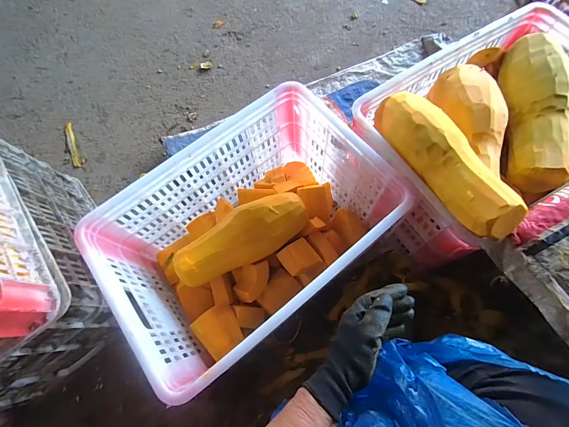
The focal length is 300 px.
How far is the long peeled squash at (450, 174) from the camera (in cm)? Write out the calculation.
Opposite edges: (388, 97), (510, 233)
True size ≈ 29.6 cm
Apparent size = √((510 − 388)² + (233 − 97)²) = 183 px
Distance = focal length × true size ÷ apparent size = 300 × 29.6 ÷ 183 = 48.5 cm
